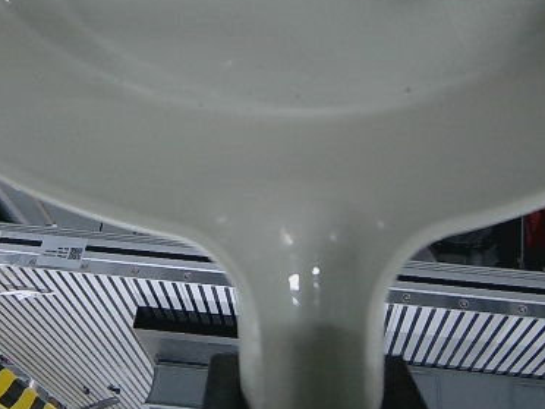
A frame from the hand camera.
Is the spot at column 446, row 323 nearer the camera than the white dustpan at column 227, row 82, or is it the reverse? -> The white dustpan at column 227, row 82, I think.
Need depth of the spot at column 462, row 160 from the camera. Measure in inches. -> I'd estimate 6.3 inches.
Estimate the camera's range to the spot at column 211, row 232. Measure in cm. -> Roughly 14.4 centimetres from the viewpoint.
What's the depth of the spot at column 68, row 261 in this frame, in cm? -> Looks like 102.2 centimetres.
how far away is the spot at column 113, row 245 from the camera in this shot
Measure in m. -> Depth: 1.033 metres.
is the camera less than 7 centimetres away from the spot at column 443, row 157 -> No.
